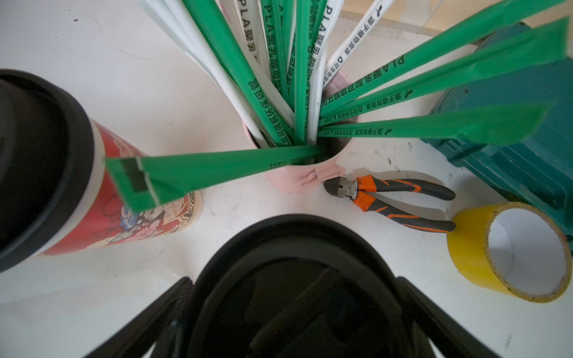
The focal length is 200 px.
Prompt: Determine the additional camera distance of the surface at column 432, row 221 over the surface at column 395, row 65. Use cm.
Response: 10.8 cm

Prompt: Determine the additional camera distance of the surface at column 143, row 50 over the surface at column 256, row 104. Use cm.
Response: 17.3 cm

Prompt: Determine the additional camera distance of the surface at column 417, row 21 over the surface at column 99, row 86. Use cm.
Response: 4.9 cm

Prompt: distance from camera to the surface at column 452, row 177, in cm?
Response: 27.0 cm

Prompt: Kindly provide the distance between the surface at column 417, row 21 and the surface at column 143, row 50. Use cm.
Response: 44.2 cm

Prompt: I need the actual distance from the surface at column 99, row 86 to the surface at column 256, row 104, not the on-screen one. Use cm.
Response: 30.6 cm

